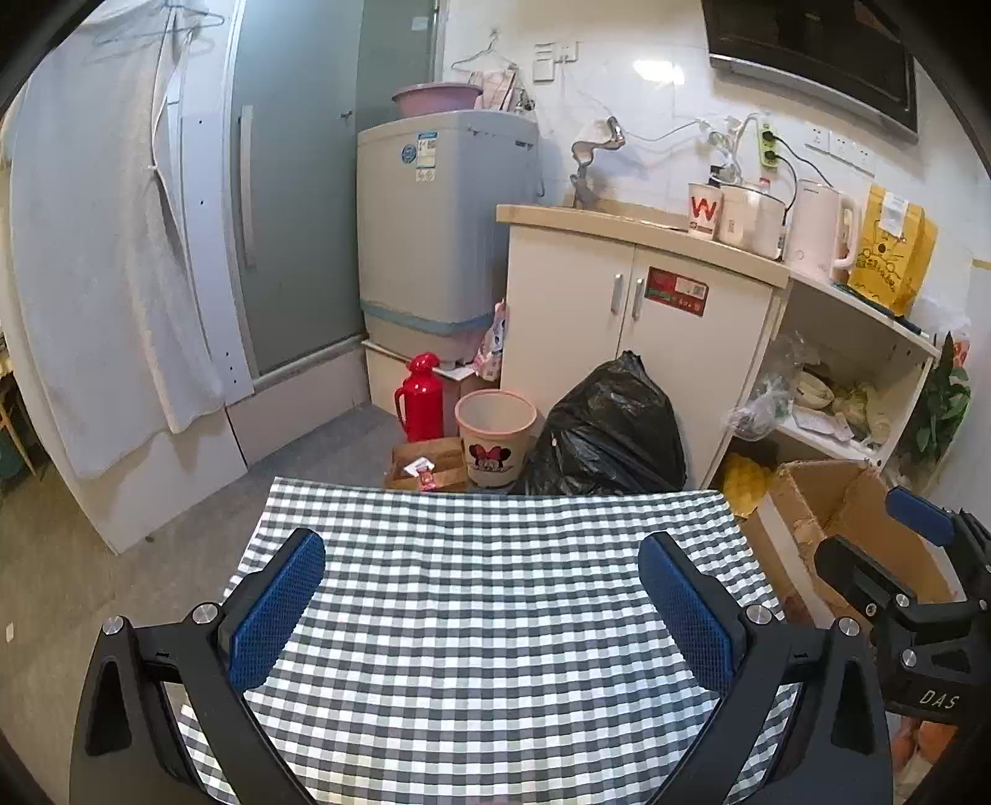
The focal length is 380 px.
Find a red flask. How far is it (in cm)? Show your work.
Position in the image: (422, 397)
Opposite edges: (394, 398), (443, 396)
Size in pixels = √((443 − 394)² + (398 − 396)²) = 49 px
Real size ≈ 15.1 cm
Distance = focal length × real size / size in pixels = 380 × 15.1 / 49 = 117.1 cm
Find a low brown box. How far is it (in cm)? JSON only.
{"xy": [428, 465], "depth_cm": 87.7}
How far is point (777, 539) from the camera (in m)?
0.309
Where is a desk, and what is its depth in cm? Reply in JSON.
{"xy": [496, 620], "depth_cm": 30.5}
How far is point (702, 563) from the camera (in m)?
0.345
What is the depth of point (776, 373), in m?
0.723
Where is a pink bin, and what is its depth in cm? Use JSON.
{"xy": [496, 446], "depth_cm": 104.5}
